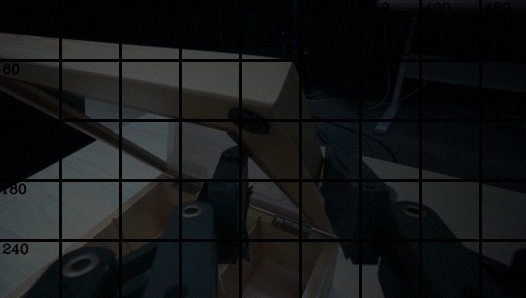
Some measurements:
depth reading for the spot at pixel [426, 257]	0.05 m
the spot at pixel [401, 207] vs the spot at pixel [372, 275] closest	The spot at pixel [401, 207]
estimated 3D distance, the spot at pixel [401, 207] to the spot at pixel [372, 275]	0.28 m
